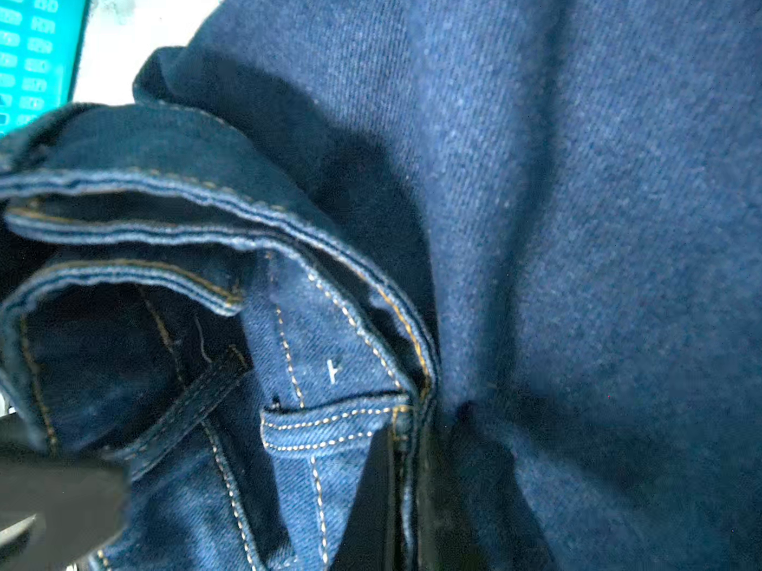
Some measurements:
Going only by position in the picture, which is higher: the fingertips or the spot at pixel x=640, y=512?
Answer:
The fingertips are higher in the picture.
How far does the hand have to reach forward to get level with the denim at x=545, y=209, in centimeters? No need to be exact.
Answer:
The along-axis distance from the fingertips to the denim at x=545, y=209 works out to 1 cm.
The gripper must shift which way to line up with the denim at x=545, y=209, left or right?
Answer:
The denim at x=545, y=209 lies to the gripper's right.
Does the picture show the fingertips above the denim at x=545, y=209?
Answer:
No.
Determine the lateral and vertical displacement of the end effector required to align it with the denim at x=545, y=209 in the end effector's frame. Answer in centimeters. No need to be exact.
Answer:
The sideways and vertical offset from the gripper's axis to the denim at x=545, y=209 is 3 cm right and 6 cm up.
